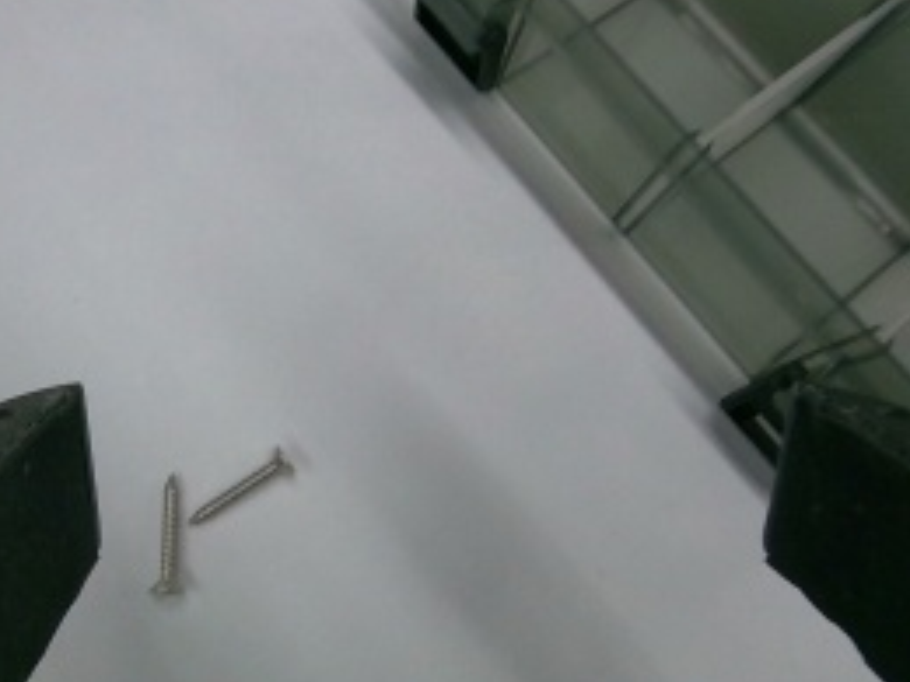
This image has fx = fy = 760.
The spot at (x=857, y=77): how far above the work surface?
It's 0.8 inches up.
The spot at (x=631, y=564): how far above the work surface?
Its height is 0.0 inches.
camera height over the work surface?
It's 6.5 inches up.
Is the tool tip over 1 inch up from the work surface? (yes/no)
Yes.
